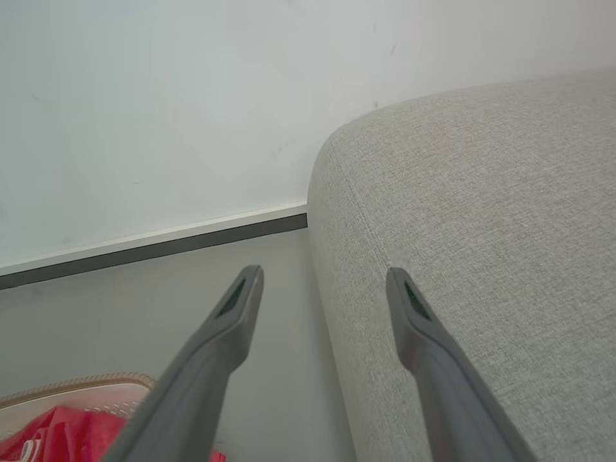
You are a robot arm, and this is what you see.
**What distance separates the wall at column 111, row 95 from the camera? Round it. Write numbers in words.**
twenty-one inches

